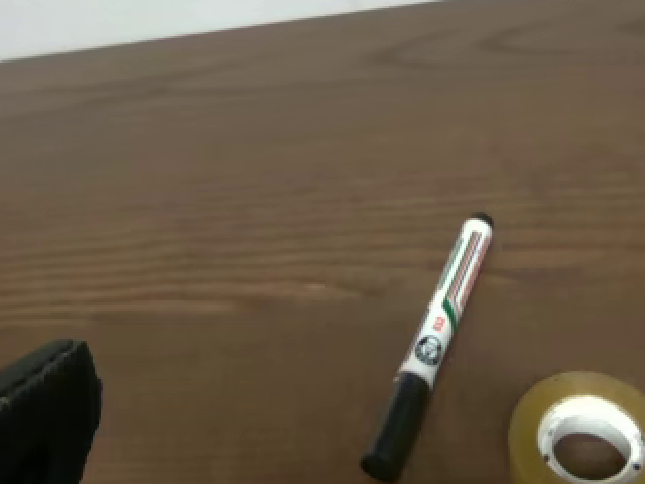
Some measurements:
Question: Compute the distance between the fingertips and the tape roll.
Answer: The gap is 163 mm.

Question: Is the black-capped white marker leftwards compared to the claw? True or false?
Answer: False

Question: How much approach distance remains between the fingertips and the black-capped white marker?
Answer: Close to 124 mm.

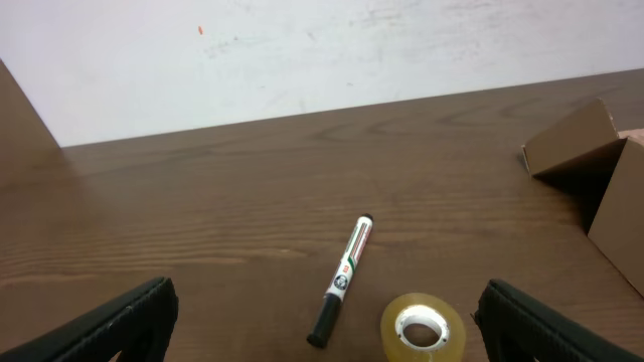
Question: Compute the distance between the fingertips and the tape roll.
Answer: The gap is 163 mm.

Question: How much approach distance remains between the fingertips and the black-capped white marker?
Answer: Close to 121 mm.

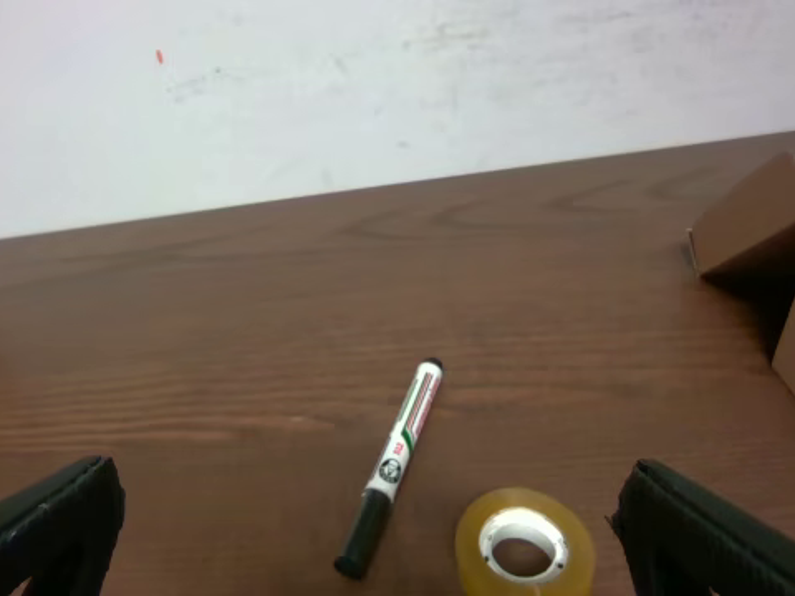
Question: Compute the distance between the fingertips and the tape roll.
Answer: The gap is 164 mm.

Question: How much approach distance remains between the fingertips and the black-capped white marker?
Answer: Close to 122 mm.

